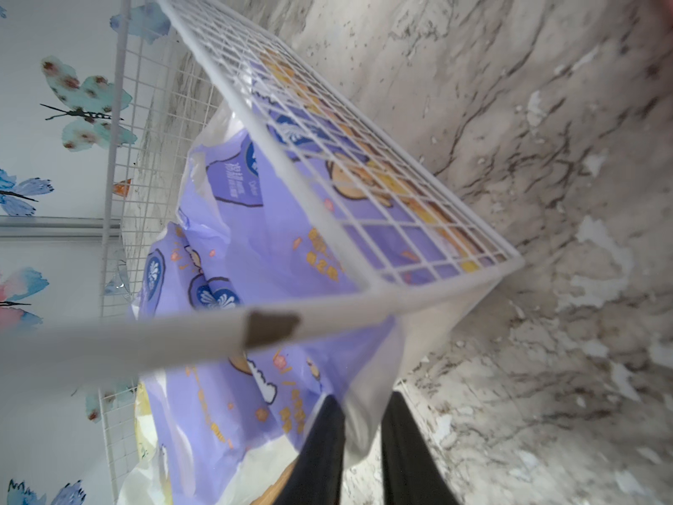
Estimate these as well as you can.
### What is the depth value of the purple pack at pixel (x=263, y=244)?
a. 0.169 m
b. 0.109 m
b

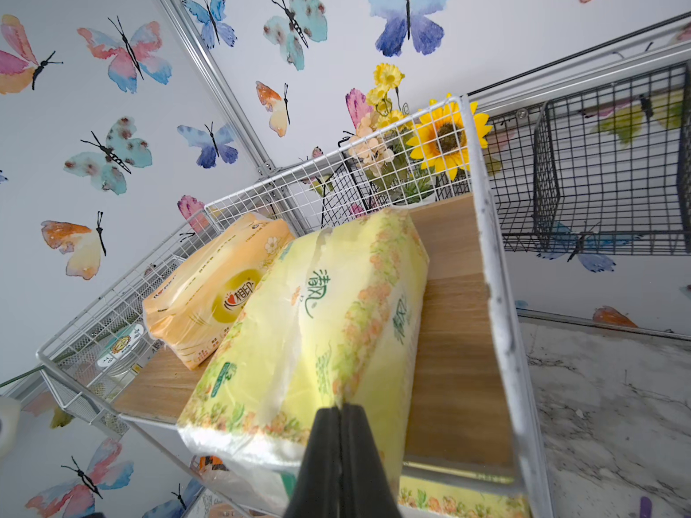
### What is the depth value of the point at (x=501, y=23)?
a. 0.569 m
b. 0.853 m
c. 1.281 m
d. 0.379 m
d

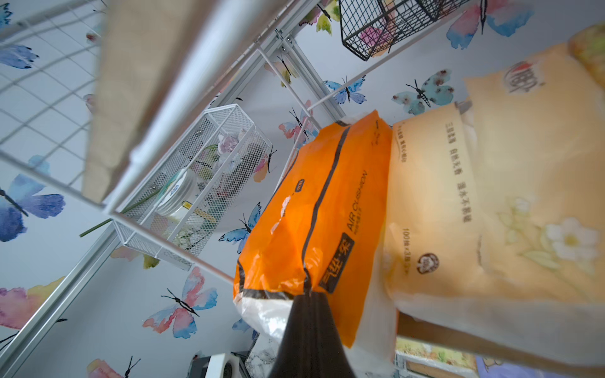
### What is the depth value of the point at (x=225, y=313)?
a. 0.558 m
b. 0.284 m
a

